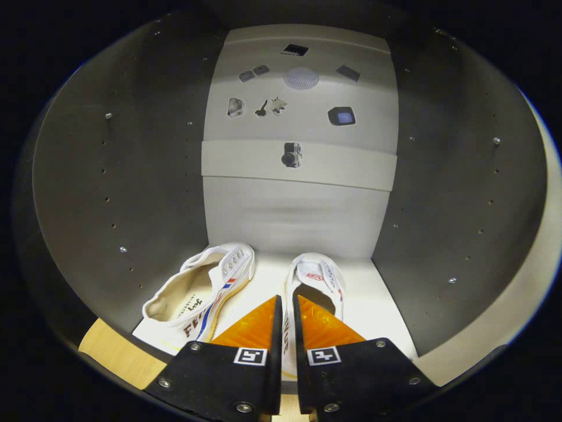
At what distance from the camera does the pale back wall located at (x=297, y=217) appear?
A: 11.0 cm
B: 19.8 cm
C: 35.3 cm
C

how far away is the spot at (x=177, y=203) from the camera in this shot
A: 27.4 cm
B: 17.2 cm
A

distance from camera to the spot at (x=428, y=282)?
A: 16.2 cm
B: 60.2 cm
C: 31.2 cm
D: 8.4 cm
A

